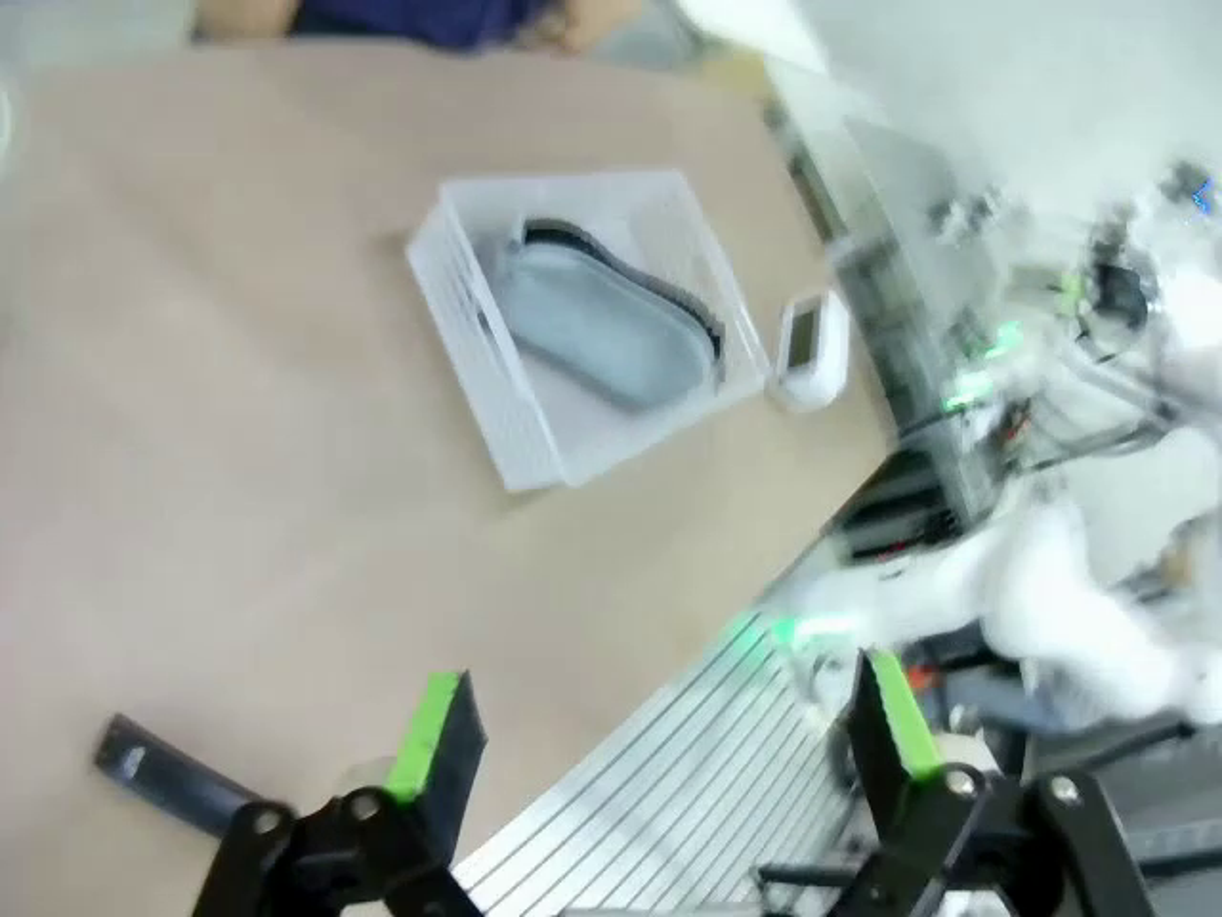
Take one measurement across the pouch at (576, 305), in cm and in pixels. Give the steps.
Real span ~ 21.9 cm
Edge pixels: (485, 250), (713, 389)
Span in pixels = sqrt((713 - 485)**2 + (389 - 250)**2) = 267 px
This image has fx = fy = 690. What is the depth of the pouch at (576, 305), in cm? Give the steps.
Depth = focal length * real span / span in pixels = 690 * 21.9 / 267 = 56.6 cm
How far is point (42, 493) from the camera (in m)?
0.273
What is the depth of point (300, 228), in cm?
41.7
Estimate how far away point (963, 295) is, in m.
2.022
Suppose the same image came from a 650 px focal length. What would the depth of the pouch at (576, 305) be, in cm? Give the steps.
Depth = focal length * real span / span in pixels = 650 * 21.9 / 267 = 53.3 cm
